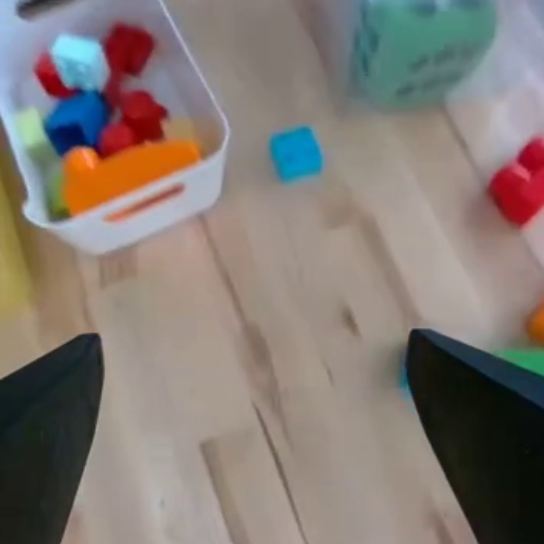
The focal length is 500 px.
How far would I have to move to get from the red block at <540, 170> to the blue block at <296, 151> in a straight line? roughly 172mm
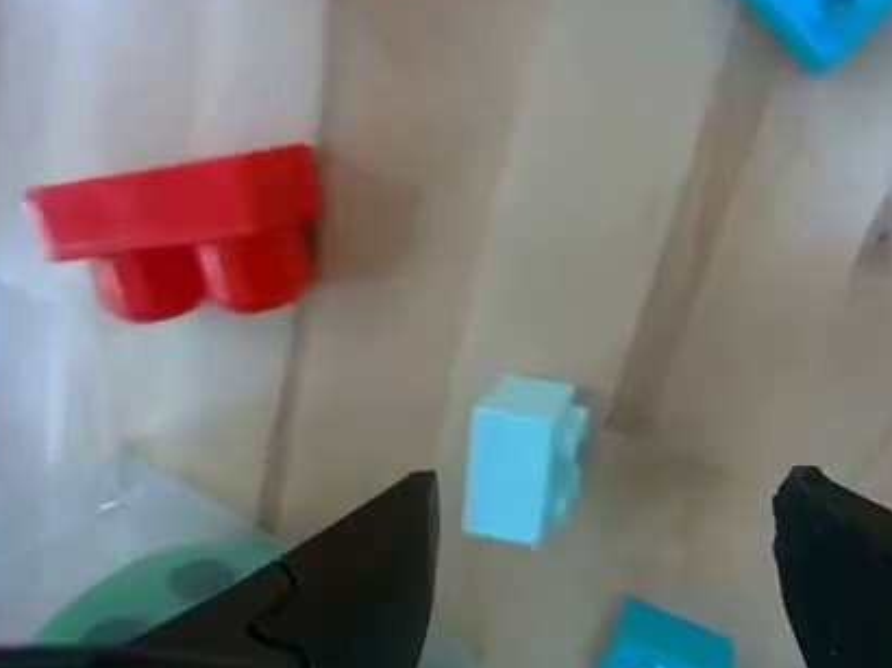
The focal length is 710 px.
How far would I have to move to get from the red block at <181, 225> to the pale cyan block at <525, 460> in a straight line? roughly 99mm
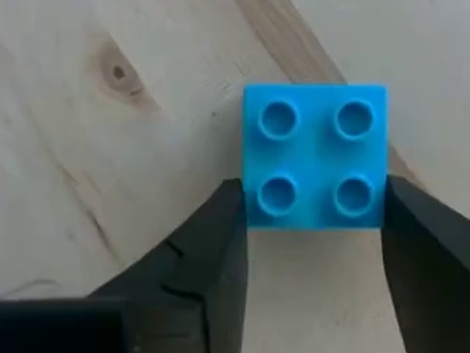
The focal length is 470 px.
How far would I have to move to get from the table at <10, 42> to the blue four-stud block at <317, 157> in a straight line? roughly 88mm
